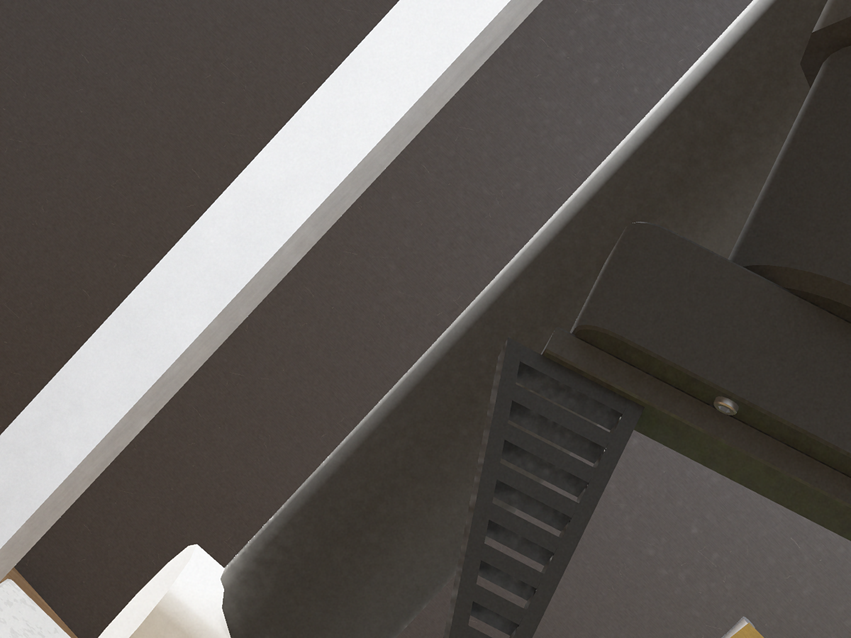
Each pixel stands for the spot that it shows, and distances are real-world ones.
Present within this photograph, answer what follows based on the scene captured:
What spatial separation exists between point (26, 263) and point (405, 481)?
2403mm

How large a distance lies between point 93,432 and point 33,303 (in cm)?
135.4

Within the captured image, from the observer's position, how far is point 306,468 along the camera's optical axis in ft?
10.439

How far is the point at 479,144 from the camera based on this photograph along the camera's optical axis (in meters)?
3.119

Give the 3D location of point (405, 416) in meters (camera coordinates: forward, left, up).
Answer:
(0.949, 0.008, -0.037)

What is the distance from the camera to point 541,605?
0.491m

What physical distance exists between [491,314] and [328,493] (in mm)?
92

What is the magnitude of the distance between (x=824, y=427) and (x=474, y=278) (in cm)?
262.6

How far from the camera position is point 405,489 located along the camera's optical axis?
0.942m

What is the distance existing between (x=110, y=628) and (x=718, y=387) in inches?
21.87

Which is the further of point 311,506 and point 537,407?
point 311,506

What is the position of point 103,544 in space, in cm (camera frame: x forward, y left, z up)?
(325.7, 41.6, -29.1)

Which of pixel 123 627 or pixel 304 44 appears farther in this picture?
pixel 304 44

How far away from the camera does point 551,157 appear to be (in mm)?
3094

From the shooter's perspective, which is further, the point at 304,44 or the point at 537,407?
the point at 304,44

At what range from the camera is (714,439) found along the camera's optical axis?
504 mm

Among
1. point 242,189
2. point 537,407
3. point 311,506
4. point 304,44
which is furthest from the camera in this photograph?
point 304,44

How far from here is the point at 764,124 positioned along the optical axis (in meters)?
0.924

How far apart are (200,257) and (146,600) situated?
37.93 inches

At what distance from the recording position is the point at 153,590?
3.233 ft

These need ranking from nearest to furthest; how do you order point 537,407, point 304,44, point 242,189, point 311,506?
point 537,407 < point 311,506 < point 242,189 < point 304,44

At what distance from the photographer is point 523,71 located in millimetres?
3104

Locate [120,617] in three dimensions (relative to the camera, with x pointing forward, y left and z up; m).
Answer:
(1.010, 0.122, -0.120)
